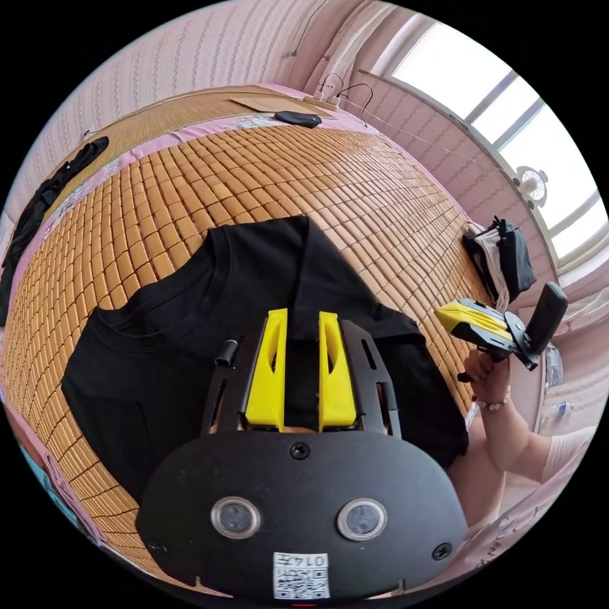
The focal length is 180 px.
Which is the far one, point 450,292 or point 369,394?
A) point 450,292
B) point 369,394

A) point 450,292

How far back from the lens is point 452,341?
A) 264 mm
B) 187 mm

A) 264 mm

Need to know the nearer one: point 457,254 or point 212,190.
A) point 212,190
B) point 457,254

A) point 212,190

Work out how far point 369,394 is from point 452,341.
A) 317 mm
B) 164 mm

A) 317 mm

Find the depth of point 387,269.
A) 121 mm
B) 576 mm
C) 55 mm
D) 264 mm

D) 264 mm

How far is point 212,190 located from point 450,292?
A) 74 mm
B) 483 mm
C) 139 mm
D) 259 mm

B) 483 mm

